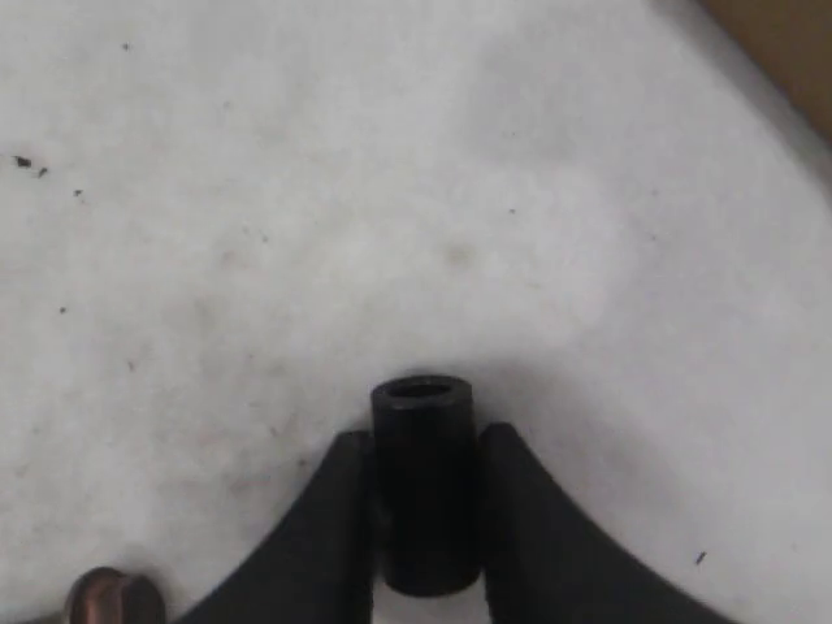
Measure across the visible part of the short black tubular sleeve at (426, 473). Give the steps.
Physical span ≈ 3.6 cm
Edges: (421, 376), (433, 595)
Apparent span = √((433 − 421)² + (595 − 376)²) = 219 px
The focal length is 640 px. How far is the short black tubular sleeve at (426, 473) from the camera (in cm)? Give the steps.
Depth = focal length × physical span ÷ apparent span = 640 × 3.6 ÷ 219 = 10.5 cm
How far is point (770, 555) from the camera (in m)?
0.124
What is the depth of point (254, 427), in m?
0.114
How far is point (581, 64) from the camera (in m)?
0.111
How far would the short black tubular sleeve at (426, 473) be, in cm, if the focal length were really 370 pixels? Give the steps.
Depth = focal length × physical span ÷ apparent span = 370 × 3.6 ÷ 219 = 6.1 cm
